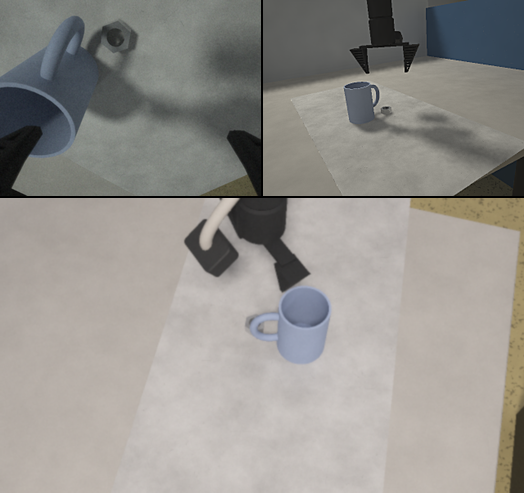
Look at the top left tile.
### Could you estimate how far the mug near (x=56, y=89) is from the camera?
Around 110 mm.

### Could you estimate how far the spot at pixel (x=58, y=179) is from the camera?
Around 306 mm.

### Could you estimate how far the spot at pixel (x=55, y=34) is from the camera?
Around 101 mm.

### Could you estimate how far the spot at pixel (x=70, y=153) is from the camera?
Around 265 mm.

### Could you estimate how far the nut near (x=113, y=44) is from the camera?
Around 166 mm.

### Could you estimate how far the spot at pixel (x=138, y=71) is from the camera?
Around 190 mm.

